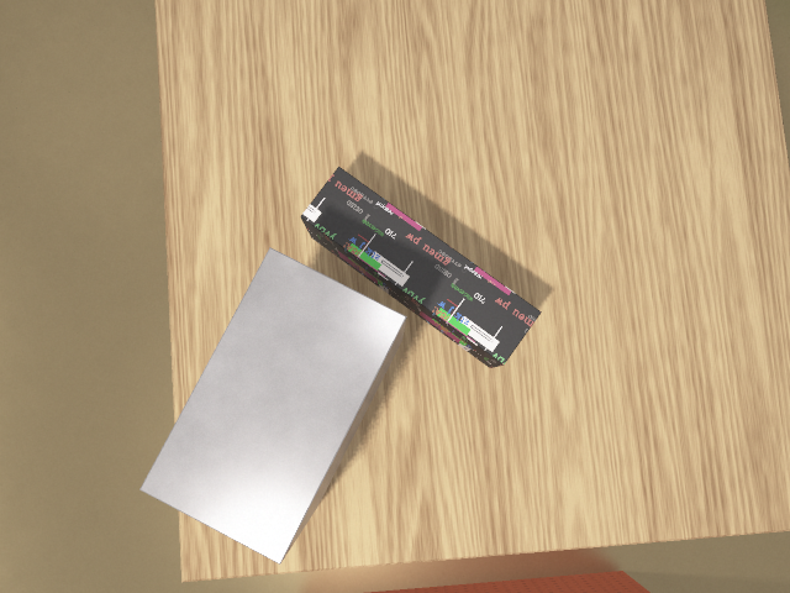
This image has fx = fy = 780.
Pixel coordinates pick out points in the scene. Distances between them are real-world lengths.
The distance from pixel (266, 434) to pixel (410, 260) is 23.5cm.
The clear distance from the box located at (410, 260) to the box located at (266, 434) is 3.0cm.
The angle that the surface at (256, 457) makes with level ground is 0 deg.
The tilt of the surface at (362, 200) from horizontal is 0 deg.
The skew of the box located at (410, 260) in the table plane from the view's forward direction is 55 deg.
